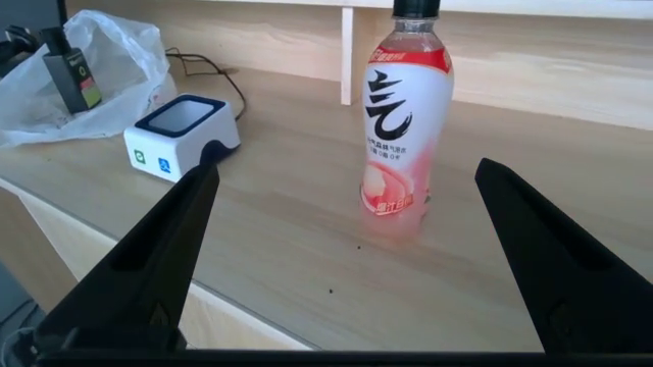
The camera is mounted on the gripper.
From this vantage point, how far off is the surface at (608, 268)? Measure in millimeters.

~74 millimeters

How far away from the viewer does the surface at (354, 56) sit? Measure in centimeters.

~55.2 centimeters

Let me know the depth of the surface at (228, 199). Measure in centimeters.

~38.0 centimeters

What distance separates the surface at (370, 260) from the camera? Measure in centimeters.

~30.3 centimeters

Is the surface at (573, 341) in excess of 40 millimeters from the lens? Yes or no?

yes

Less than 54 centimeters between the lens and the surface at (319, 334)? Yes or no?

yes

